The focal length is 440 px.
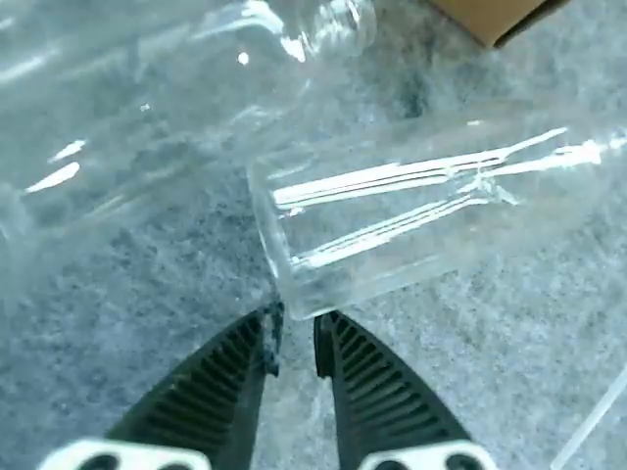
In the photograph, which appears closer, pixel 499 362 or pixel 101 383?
pixel 101 383

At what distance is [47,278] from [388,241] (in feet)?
0.310

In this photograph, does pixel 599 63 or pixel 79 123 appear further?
pixel 599 63

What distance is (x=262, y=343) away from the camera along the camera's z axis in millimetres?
110

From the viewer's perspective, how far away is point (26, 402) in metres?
0.116

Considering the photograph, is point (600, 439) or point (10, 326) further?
point (600, 439)

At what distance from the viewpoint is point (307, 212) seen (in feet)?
0.418

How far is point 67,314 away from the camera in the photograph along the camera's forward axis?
0.391ft

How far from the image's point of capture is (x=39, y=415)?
0.116 metres

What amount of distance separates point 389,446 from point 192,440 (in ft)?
0.116

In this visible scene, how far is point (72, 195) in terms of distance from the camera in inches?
4.76

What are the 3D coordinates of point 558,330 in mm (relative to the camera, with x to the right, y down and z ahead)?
(78, 32, 148)

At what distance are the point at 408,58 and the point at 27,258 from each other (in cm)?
12.6

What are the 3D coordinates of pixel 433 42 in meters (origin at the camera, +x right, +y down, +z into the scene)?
(0.035, -0.063, 0.145)

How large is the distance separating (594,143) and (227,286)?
13.3 cm

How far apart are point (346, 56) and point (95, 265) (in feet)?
0.316

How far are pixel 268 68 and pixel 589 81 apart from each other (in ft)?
0.366

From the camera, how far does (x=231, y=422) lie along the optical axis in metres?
0.086

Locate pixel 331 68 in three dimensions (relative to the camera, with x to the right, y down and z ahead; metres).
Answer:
(0.002, -0.052, 0.138)

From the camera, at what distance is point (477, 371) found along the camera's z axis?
0.142 meters

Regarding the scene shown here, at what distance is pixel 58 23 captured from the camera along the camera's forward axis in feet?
0.402
